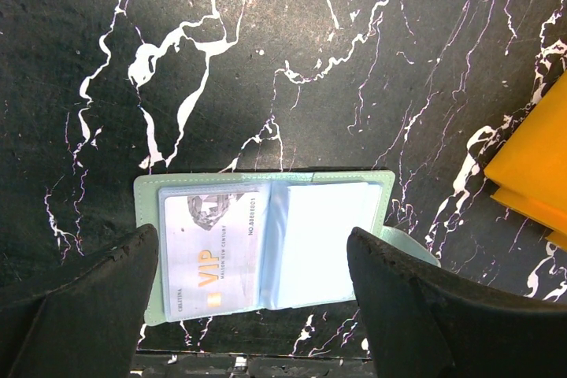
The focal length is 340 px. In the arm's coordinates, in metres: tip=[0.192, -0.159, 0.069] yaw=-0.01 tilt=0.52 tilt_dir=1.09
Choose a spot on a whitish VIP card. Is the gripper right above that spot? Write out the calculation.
Whitish VIP card: at (215, 222)
Where the gripper would land: (231, 191)
Offset right in the picture ≈ -0.010 m
Offset up in the picture ≈ -0.018 m
Picture right, in the arm's axes = (cos(yaw), sin(yaw)) = (cos(-0.01), sin(-0.01)) = (1.000, -0.010)
Picture up, in the arm's axes = (-sin(yaw), cos(yaw)) = (0.010, 1.000)
Move = offset right * picture right + offset up * picture up = -0.010 * (1.000, -0.010) + (-0.018) * (0.010, 1.000) = (-0.010, -0.018) m
Target = tip + move = (0.192, -0.159) + (-0.010, -0.018) = (0.182, -0.177) m
Length of the move = sqrt((-0.010)^2 + (-0.018)^2) = 0.021 m
Lined up (within 0.02 m)? 0.021 >= 0.02, so no
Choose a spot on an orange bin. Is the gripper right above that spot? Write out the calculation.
Orange bin: at (542, 168)
Where the gripper would land: (231, 191)
Offset right in the picture ≈ 0.186 m
Offset up in the picture ≈ 0.008 m
Picture right, in the arm's axes = (cos(yaw), sin(yaw)) = (cos(-0.01), sin(-0.01)) = (1.000, -0.010)
Picture up, in the arm's axes = (-sin(yaw), cos(yaw)) = (0.010, 1.000)
Move = offset right * picture right + offset up * picture up = 0.186 * (1.000, -0.010) + 0.008 * (0.010, 1.000) = (0.186, 0.006) m
Target = tip + move = (0.192, -0.159) + (0.186, 0.006) = (0.378, -0.153) m
Length of the move = sqrt(0.186^2 + 0.006^2) = 0.186 m
Lined up (within 0.02 m)? 0.186 >= 0.02, so no
